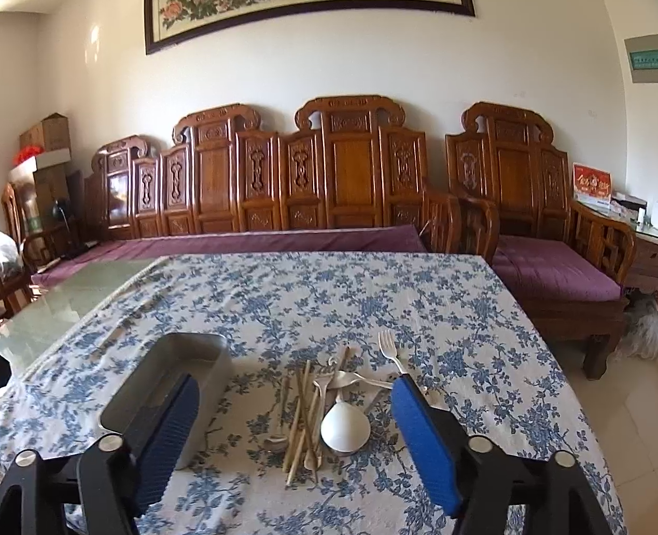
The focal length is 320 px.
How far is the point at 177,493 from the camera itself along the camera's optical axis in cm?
25.1

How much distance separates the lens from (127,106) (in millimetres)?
1522

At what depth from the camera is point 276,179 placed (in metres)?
1.520

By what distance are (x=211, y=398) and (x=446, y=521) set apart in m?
0.315

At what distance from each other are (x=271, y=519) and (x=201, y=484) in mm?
90

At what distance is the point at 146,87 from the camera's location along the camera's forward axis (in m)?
1.471

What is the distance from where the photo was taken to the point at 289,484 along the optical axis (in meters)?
0.274

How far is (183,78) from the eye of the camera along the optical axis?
4.730 feet

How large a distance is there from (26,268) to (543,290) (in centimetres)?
246.9

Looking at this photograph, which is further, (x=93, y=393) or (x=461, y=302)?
(x=461, y=302)

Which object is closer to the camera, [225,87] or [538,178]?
[538,178]

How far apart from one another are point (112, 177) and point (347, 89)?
1.507 m

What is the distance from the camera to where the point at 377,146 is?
4.674ft

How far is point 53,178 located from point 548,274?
269.7 centimetres

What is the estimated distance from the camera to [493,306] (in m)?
0.595

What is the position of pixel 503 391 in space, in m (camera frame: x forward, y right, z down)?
(0.383, 0.254, 0.168)

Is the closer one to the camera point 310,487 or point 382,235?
point 310,487

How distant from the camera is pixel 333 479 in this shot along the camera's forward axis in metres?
0.283

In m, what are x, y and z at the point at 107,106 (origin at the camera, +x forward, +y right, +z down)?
(1.522, -1.396, -1.109)

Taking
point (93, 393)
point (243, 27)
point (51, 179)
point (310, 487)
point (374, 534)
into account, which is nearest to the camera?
point (374, 534)

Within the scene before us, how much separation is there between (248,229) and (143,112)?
1.032 m

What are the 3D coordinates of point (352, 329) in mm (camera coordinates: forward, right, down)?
(546, 41, 107)

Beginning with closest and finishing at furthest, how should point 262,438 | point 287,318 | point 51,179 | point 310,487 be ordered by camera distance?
1. point 310,487
2. point 262,438
3. point 287,318
4. point 51,179
